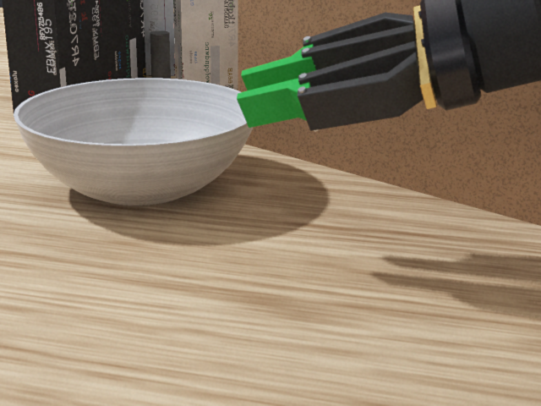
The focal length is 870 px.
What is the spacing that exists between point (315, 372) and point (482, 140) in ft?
0.88

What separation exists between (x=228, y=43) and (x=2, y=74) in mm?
284

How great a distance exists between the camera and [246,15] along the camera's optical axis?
29.76 inches

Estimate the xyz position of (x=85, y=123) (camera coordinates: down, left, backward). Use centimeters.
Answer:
(-6.8, 15.6, -73.7)

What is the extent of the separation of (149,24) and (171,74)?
63 millimetres

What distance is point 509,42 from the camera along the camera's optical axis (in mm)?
484

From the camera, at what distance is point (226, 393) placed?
1.426ft

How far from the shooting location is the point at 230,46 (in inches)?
37.77

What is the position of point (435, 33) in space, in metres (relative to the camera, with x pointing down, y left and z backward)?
(-0.096, -0.093, -0.494)

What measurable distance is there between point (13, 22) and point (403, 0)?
0.39m

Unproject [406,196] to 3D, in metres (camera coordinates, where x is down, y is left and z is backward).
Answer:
(-0.005, -0.106, -0.685)

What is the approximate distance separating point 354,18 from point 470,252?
21.3 cm

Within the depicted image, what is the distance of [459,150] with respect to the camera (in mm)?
660

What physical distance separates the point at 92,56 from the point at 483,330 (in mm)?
544

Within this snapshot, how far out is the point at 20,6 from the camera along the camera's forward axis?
0.82 m

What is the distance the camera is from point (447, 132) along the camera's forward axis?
662 millimetres

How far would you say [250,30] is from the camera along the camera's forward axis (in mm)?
757

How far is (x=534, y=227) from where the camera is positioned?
632mm
